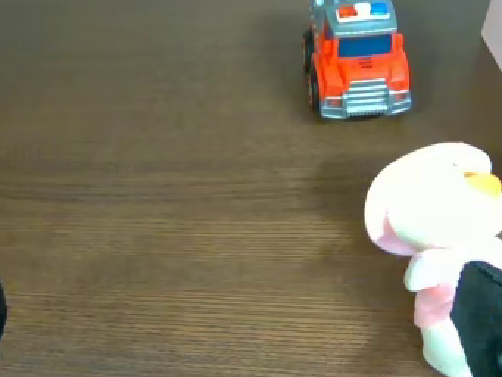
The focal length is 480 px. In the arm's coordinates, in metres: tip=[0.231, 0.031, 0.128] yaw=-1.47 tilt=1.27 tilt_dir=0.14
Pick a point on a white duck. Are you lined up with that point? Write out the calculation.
White duck: pixel (440, 221)
Where the gripper would land if it went straight down: below the image
Gap right in the image ≈ 0.082 m
Gap up in the image ≈ 0.077 m
Image right, in the arm's axes = (cos(yaw), sin(yaw)) = (cos(-1.47), sin(-1.47)) = (0.101, -0.995)
Image up, in the arm's axes = (-sin(yaw), cos(yaw)) = (0.995, 0.101)
Move = gap right × image right + gap up × image up = 0.082 × (0.101, -0.995) + 0.077 × (0.995, 0.101) = (0.085, -0.074) m
Goal = tip + move = (0.231, 0.031) + (0.085, -0.074) = (0.316, -0.043) m
Distance to move = √(0.085² + (-0.074)²) = 0.113 m
Lined up (within 0.02 m)? 0.113 ≥ 0.02, so no
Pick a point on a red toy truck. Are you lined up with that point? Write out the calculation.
Red toy truck: pixel (358, 59)
Where the gripper would land if it went straight down: below the image
Gap right in the image ≈ 0.067 m
Gap up in the image ≈ 0.192 m
Image right, in the arm's axes = (cos(yaw), sin(yaw)) = (cos(-1.47), sin(-1.47)) = (0.101, -0.995)
Image up, in the arm's axes = (-sin(yaw), cos(yaw)) = (0.995, 0.101)
Move = gap right × image right + gap up × image up = 0.067 × (0.101, -0.995) + 0.192 × (0.995, 0.101) = (0.198, -0.047) m
Goal = tip + move = (0.231, 0.031) + (0.198, -0.047) = (0.429, -0.016) m
Distance to move = √(0.198² + (-0.047)²) = 0.204 m
Lined up (within 0.02 m)? 0.204 ≥ 0.02, so no
